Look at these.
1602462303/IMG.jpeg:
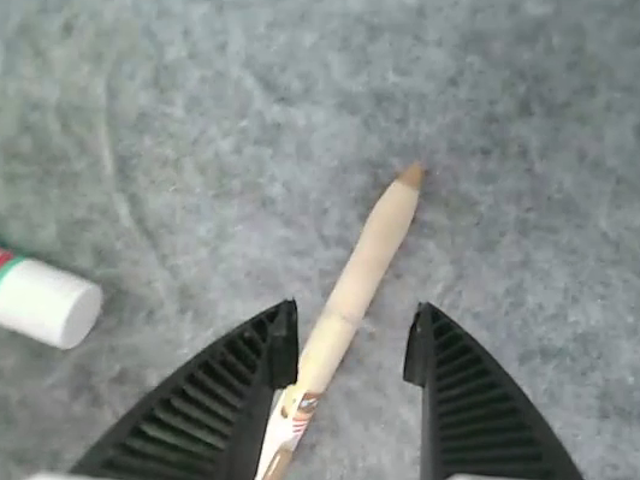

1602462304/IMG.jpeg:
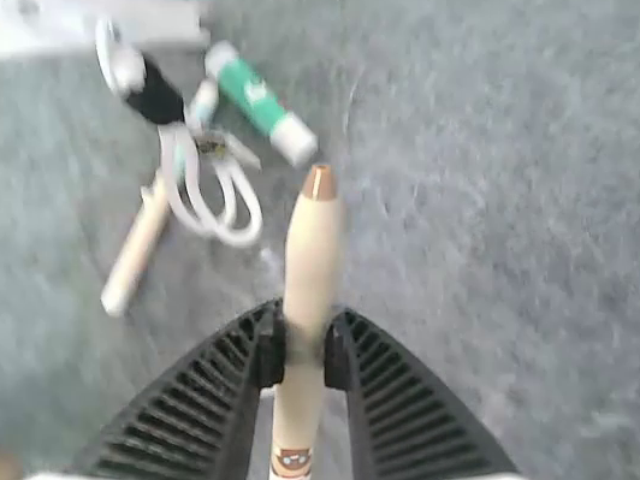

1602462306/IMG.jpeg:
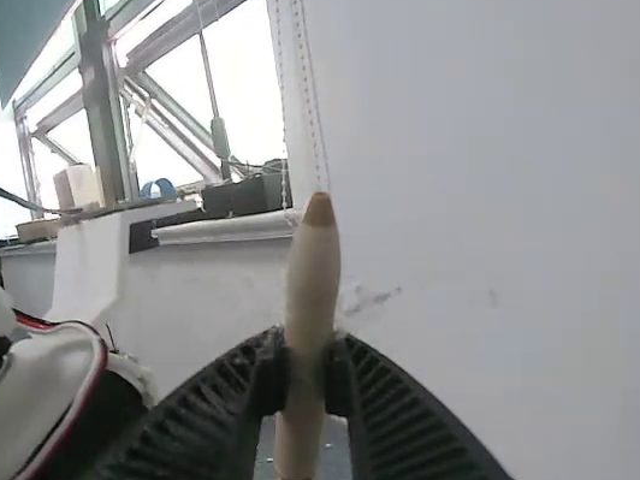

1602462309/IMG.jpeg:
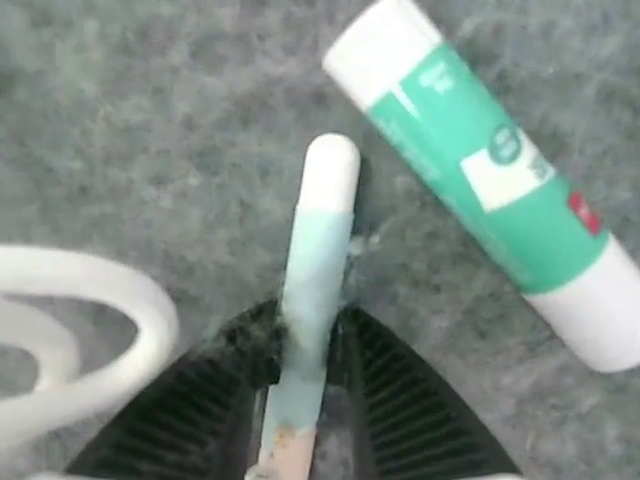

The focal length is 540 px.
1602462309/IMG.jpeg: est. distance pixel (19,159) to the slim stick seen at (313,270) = 7 centimeters.
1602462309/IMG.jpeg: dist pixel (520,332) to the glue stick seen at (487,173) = 4 centimeters.
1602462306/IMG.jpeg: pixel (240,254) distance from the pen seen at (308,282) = 68 centimeters.
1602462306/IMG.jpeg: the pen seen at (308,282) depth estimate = 12 centimeters.
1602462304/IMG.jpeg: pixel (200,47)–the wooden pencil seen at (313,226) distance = 28 centimeters.
